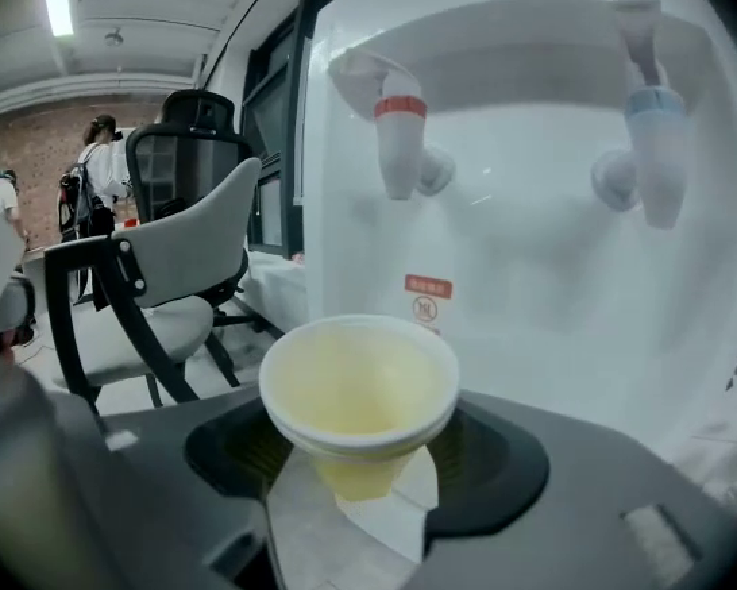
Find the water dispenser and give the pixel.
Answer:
(535, 285)

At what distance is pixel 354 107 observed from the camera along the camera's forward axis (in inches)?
4.71

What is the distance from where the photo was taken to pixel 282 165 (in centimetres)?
109.6

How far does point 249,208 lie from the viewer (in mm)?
367

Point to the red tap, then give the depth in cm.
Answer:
(400, 150), 8.2 cm

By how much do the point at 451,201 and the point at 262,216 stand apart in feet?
6.743

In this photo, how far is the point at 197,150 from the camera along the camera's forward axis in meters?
1.733

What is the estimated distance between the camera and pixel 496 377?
4.67 inches

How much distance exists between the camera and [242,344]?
101.0cm

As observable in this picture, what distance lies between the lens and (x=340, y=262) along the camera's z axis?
0.157m

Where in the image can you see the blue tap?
(649, 150)

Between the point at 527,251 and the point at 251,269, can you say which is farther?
the point at 251,269

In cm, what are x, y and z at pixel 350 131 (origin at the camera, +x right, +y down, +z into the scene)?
(-1.3, -12.3, 12.7)

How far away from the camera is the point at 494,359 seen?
0.117m

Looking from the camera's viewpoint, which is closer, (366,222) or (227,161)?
(366,222)

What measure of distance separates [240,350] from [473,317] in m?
1.167

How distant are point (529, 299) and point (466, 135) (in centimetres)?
10.4

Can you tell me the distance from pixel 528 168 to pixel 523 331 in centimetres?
9.3

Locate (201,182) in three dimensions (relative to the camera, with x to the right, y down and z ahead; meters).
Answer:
(-1.992, -1.329, 1.806)

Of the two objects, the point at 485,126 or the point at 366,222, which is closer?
the point at 485,126
